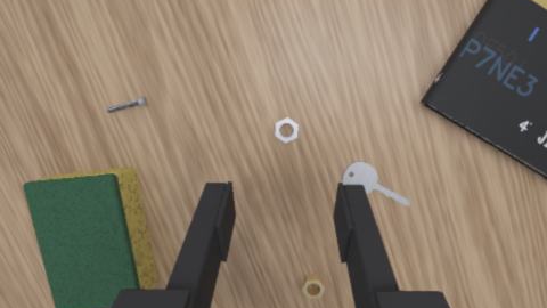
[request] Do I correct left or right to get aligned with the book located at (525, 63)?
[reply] It's right for the book located at (525, 63).
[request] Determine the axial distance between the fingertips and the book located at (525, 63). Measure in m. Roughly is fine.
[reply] About 0.08 m.
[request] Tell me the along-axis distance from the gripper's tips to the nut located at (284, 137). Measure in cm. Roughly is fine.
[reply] 7 cm ahead.
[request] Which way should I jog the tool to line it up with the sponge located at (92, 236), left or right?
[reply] Left.
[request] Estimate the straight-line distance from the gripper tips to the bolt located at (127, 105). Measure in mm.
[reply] 149 mm.
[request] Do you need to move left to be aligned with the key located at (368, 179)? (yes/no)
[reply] no
